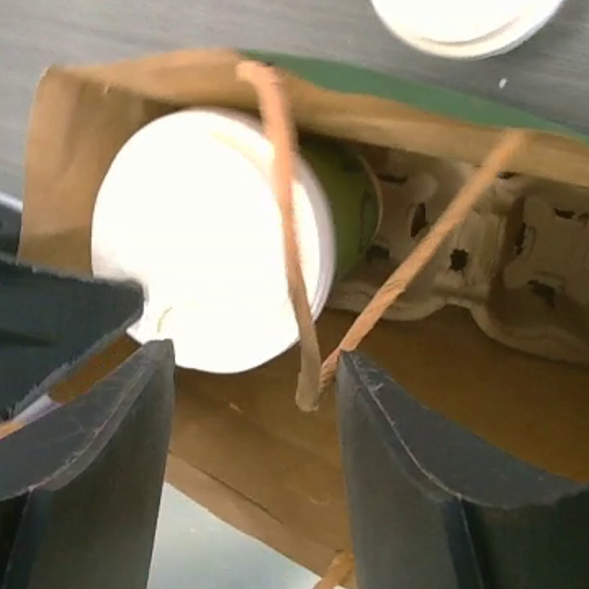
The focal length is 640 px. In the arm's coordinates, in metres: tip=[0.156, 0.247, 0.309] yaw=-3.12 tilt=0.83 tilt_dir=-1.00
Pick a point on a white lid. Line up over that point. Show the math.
White lid: pixel (188, 233)
Spot straight below the gripper: (471, 252)
Offset right in the image ≈ -0.055 m
Offset up in the image ≈ 0.023 m
Image right, in the arm's axes = (cos(yaw), sin(yaw)) = (cos(-3.12), sin(-3.12)) = (-1.000, -0.022)
Image up, in the arm's axes = (-sin(yaw), cos(yaw)) = (0.022, -1.000)
Move = offset right × image right + offset up × image up = -0.055 × (-1.000, -0.022) + 0.023 × (0.022, -1.000) = (0.056, -0.022) m
New position = tip + move = (0.156, 0.247) + (0.056, -0.022) = (0.212, 0.225) m
Distance to move = √(0.056² + (-0.022)²) = 0.060 m
Already lined up (within 0.02 m)? 0.060 ≥ 0.02, so no
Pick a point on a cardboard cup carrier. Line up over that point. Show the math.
Cardboard cup carrier: pixel (508, 249)
Spot straight below the gripper: (471, 252)
Offset right in the image ≈ 0.017 m
Offset up in the image ≈ 0.001 m
Image right, in the arm's axes = (cos(yaw), sin(yaw)) = (cos(-3.12), sin(-3.12)) = (-1.000, -0.022)
Image up, in the arm's axes = (-sin(yaw), cos(yaw)) = (0.022, -1.000)
Move = offset right × image right + offset up × image up = 0.017 × (-1.000, -0.022) + 0.001 × (0.022, -1.000) = (-0.017, -0.001) m
New position = tip + move = (0.156, 0.247) + (-0.017, -0.001) = (0.139, 0.246) m
Distance to move = √((-0.017)² + (-0.001)²) = 0.017 m
Already lined up (within 0.02 m)? 0.017 < 0.02, so yes
